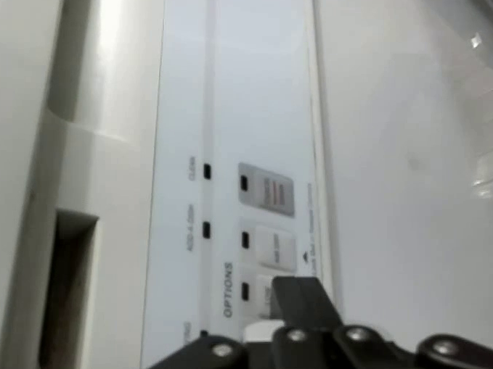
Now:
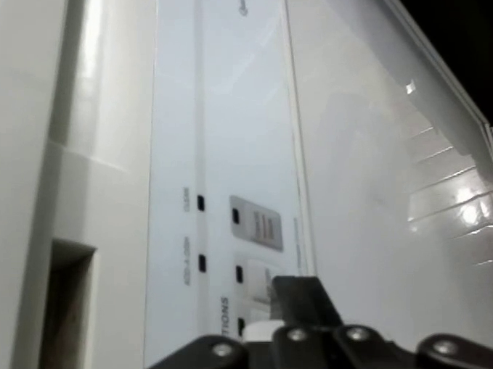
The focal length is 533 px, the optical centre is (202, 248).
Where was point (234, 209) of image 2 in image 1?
[243, 176]
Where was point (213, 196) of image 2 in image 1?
[221, 163]
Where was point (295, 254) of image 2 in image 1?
[308, 219]
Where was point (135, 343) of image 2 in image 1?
[135, 305]
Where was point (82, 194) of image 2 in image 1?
[86, 166]
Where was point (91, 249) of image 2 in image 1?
[94, 218]
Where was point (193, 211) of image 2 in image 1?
[199, 179]
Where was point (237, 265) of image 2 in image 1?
[244, 231]
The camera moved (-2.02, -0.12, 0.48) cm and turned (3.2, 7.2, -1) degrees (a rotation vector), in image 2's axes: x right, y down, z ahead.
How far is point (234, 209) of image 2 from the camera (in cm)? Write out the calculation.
In image 1: (243, 176)
Lens distortion: small
Corrected for the turn = (243, 176) rotated by (-3.2, -7.2, 1) degrees = (177, 206)
Disparity in x = 177 − 234 = -57 px
Pixels from centre = 177 − 202 = -25 px
Depth = (focal length × move right − pixels from centre × move ahead) ÷ disparity = (533 × (-2.02) − (-25) × 0.48) ÷ (-57) = (-1076.66 − (-12)) ÷ (-57) = -1064.66 ÷ (-57) = 18.7 cm
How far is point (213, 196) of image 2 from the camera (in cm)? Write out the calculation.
In image 1: (221, 163)
Lens distortion: small
Corrected for the turn = (221, 163) rotated by (-3.2, -7.2, 1) degrees = (155, 193)
Disparity in x = 155 − 213 = -58 px
Pixels from centre = 155 − 202 = -47 px
Depth = (focal length × move right − pixels from centre × move ahead) ÷ disparity = (533 × (-2.02) − (-47) × 0.48) ÷ (-58) = (-1076.66 − (-22.56)) ÷ (-58) = -1054.1 ÷ (-58) = 18.2 cm
